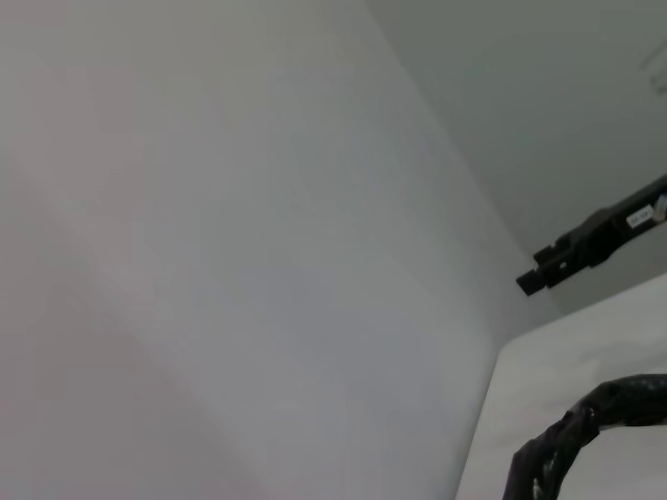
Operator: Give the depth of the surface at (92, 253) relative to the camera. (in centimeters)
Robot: The surface at (92, 253) sits about 40.3cm away.
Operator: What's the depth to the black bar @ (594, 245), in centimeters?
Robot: Around 57.2cm.
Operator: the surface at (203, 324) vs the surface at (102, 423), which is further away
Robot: My answer is the surface at (203, 324).
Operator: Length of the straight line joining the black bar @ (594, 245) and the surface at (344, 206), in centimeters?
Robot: Around 25.2cm.
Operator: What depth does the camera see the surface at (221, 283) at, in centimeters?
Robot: The surface at (221, 283) sits about 48.8cm away.
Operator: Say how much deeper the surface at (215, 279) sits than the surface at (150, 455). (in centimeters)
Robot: About 10.3cm.
